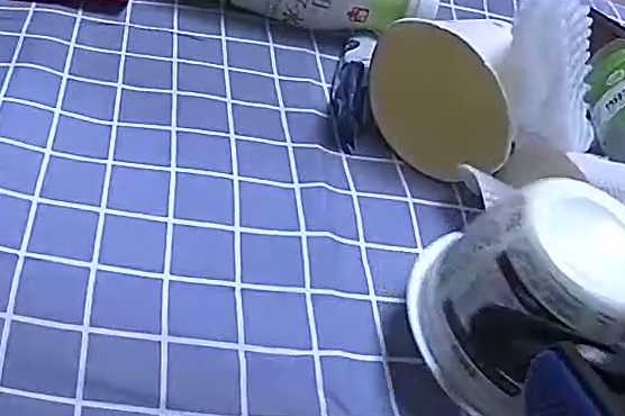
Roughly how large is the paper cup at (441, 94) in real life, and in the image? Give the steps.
True size ~ 7.2 cm
Opposite edges: (441, 20), (441, 179)
Apparent size = 179 - 20 = 159 px
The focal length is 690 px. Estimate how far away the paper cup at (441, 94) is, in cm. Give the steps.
Distance = focal length * true size / apparent size = 690 * 7.2 / 159 = 31.2 cm
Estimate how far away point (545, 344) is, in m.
0.18
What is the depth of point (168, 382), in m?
0.21
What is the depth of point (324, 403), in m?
0.22
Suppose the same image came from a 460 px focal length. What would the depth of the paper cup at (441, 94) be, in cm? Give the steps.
Distance = focal length * true size / apparent size = 460 * 7.2 / 159 = 20.8 cm
